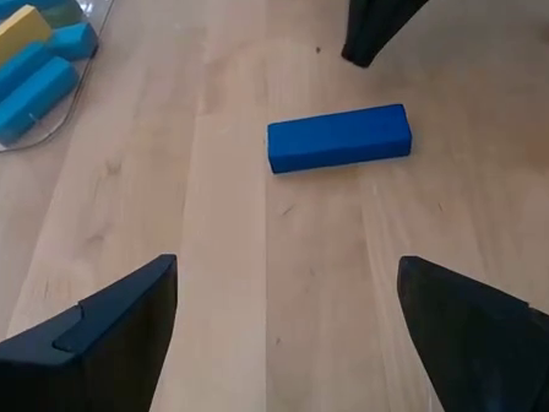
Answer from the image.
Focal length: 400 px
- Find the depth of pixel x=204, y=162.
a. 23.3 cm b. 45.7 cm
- a
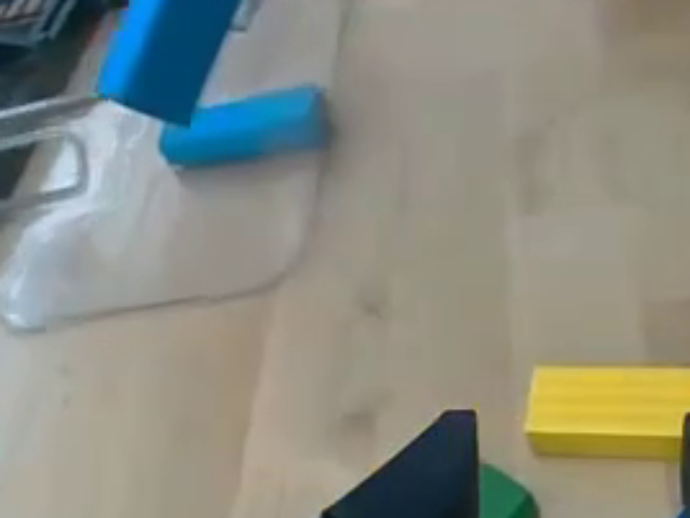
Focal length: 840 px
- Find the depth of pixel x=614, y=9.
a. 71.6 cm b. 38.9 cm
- b
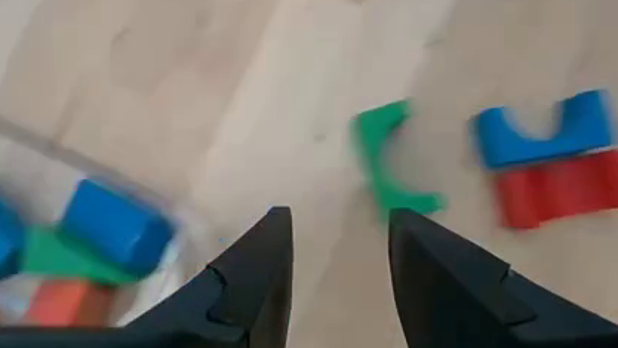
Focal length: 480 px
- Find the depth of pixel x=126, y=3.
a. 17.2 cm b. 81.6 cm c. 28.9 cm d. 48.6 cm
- c
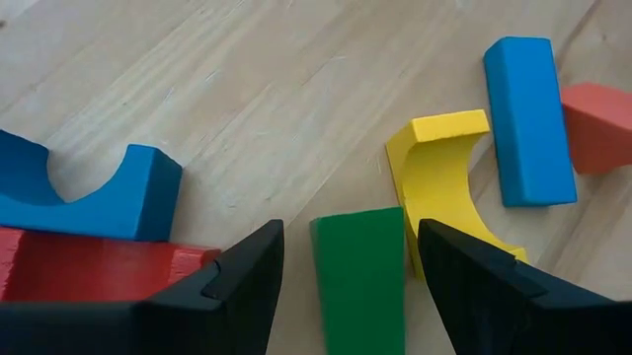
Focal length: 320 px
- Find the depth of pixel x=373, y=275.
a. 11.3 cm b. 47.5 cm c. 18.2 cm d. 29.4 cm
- a
